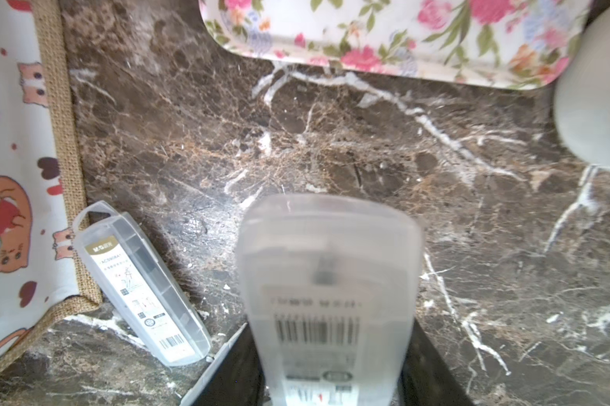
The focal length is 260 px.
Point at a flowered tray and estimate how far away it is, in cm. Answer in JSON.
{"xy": [476, 16], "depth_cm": 15.7}
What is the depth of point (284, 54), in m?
0.152
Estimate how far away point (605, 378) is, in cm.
25.5
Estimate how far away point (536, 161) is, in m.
0.188
